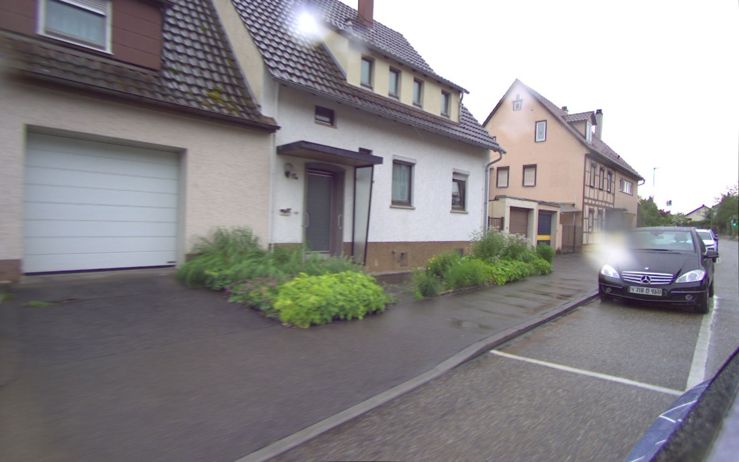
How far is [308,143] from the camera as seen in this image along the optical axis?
301 inches

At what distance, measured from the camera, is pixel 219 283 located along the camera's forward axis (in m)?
6.12

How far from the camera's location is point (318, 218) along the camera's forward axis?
369 inches

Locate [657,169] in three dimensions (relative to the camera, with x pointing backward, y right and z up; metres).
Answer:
(-42.45, 32.59, 6.12)

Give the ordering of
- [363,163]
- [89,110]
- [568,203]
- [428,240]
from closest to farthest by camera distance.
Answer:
[89,110], [363,163], [428,240], [568,203]

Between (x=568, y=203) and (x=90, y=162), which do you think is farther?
(x=568, y=203)

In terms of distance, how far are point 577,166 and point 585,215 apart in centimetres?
284

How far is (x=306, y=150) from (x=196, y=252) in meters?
3.03

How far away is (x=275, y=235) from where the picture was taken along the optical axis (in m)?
8.32

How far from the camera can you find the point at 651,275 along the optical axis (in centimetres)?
727

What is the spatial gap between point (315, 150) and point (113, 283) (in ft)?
13.9

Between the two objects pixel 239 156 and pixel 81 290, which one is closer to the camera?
pixel 81 290

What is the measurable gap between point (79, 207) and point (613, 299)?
10.3 m

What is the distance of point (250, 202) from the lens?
311 inches

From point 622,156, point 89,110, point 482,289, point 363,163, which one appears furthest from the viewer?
point 622,156

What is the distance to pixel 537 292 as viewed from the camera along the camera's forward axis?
26.9 ft

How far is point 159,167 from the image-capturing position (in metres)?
7.18

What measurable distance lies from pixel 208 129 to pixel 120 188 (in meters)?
1.82

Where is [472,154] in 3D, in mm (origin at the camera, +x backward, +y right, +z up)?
(-13550, 3844, 2471)

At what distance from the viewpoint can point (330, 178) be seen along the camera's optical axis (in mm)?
9622

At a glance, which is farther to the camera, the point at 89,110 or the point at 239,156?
the point at 239,156

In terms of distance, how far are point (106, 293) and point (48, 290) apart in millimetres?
766

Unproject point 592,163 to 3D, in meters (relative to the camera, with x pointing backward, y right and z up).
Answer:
(-23.17, 13.83, 3.69)
